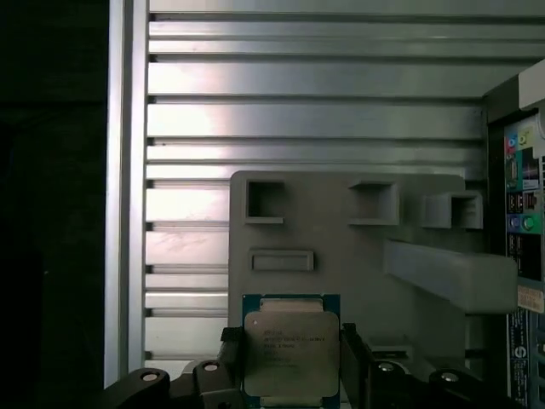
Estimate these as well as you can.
What's the depth of the spot at 138,193 in this frame?
31.6 centimetres

The spot at 189,83 vs the cpu at 288,341: is the first one farther from the camera?
Yep

farther from camera: the spot at 446,71 or the spot at 17,14?
The spot at 17,14

